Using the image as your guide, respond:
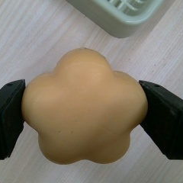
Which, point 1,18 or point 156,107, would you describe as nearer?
point 156,107

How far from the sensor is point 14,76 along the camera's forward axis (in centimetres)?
16.4

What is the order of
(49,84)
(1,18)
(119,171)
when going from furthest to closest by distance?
1. (119,171)
2. (1,18)
3. (49,84)

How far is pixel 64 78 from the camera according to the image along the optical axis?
0.071 m

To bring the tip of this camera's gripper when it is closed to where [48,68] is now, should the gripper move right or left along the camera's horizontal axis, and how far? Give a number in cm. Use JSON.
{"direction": "left", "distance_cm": 4.1}

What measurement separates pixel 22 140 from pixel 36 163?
2.9cm

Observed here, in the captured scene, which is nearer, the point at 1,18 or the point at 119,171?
the point at 1,18

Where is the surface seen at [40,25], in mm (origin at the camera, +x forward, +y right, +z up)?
(166, -54, 69)

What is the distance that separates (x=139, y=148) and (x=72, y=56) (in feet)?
0.482

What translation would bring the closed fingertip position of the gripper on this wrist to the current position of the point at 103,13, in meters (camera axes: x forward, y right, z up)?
(0.038, 0.014, 0.072)

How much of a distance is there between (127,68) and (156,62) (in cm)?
3.1

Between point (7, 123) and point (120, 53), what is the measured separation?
0.140m

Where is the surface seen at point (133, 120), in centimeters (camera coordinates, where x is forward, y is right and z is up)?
(7.8, 1.9, -1.3)

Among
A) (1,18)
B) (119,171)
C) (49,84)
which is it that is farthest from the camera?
(119,171)

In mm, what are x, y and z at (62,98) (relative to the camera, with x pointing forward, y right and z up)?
(70, -13, -3)

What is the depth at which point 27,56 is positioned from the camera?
165mm

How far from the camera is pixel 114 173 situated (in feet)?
0.593

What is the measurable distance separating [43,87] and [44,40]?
112mm

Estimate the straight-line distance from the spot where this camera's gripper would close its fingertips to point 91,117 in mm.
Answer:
40

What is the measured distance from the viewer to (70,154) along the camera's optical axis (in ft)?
0.249

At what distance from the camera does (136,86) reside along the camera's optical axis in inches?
3.16

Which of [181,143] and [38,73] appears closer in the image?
[181,143]

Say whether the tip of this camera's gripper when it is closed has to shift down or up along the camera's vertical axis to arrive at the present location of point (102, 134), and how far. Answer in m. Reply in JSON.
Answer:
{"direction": "down", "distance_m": 0.017}

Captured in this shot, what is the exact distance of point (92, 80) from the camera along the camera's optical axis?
0.071 metres

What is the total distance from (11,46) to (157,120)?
151mm

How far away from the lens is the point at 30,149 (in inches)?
6.62

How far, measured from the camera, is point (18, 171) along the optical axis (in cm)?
16.7
